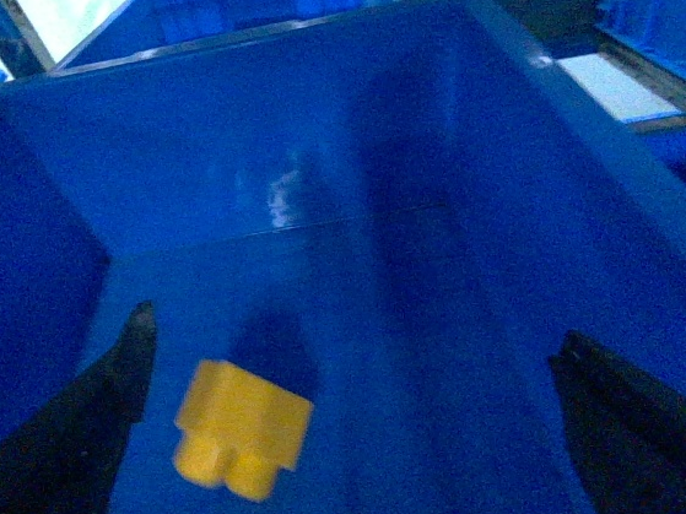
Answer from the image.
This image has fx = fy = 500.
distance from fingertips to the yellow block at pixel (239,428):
163mm.
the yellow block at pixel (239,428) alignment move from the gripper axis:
Left 41mm, then down 132mm.
